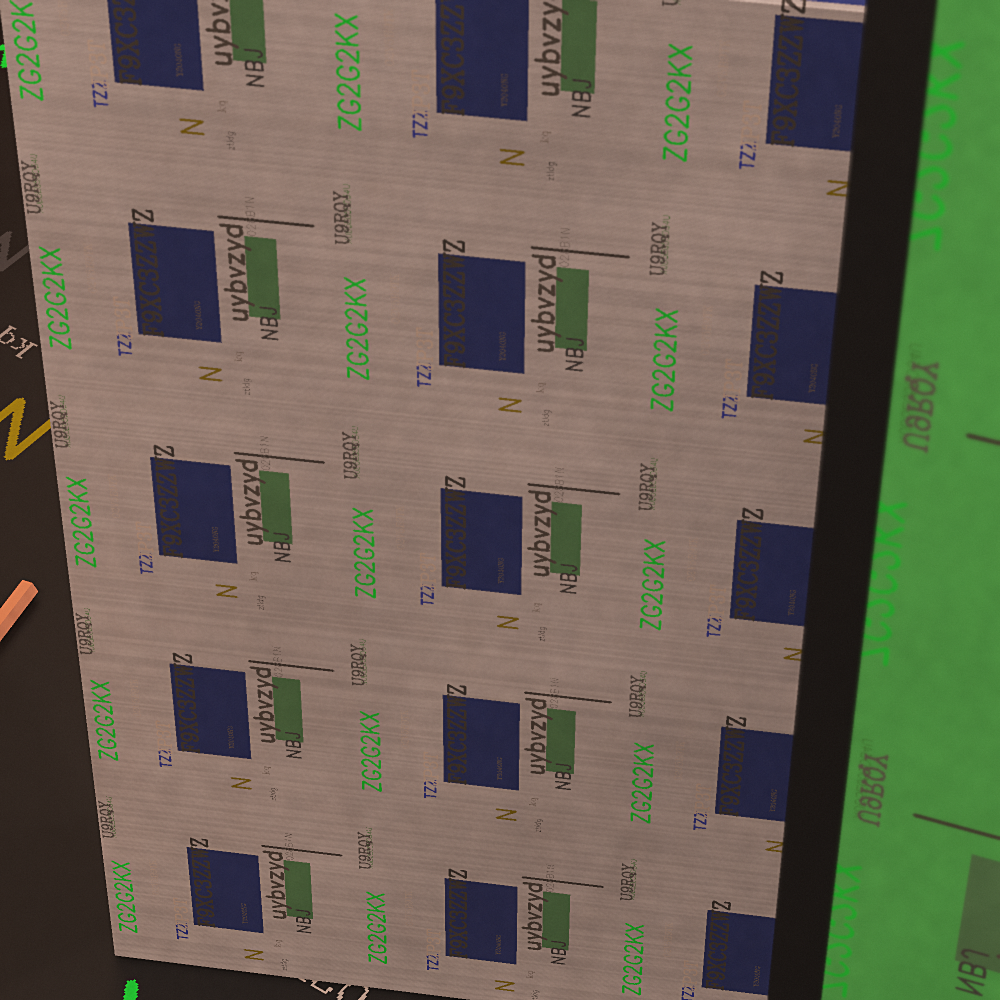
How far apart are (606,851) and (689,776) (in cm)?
3.3

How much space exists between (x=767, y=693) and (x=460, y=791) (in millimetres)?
79

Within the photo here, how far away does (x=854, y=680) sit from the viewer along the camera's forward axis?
18.20 inches

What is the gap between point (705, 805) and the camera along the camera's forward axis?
0.702m

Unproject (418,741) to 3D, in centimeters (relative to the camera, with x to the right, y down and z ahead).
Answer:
(-1.8, 5.4, 70.2)

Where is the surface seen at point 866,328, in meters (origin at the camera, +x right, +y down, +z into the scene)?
(0.049, -0.023, 0.419)

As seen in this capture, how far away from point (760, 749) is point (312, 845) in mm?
112

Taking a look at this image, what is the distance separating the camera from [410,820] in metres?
0.720

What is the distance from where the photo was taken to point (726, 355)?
614mm

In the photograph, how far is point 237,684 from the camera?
2.291 ft

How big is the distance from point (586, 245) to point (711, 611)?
0.320 ft

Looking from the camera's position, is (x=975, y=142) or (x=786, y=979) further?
(x=786, y=979)

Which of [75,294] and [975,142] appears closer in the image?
[975,142]

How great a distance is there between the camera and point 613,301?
0.609 meters

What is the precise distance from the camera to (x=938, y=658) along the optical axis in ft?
1.485

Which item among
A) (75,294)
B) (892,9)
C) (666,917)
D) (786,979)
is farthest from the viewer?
(666,917)

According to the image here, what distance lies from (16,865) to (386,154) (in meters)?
0.271

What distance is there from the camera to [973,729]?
1.507 feet

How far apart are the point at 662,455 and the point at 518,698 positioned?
0.263ft

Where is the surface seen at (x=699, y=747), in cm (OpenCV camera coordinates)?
(4.3, 5.4, 68.9)

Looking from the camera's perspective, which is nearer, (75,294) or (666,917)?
(75,294)

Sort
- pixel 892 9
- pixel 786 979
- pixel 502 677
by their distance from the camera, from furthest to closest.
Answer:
pixel 502 677, pixel 786 979, pixel 892 9

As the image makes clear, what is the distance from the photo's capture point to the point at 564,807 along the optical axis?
709 mm
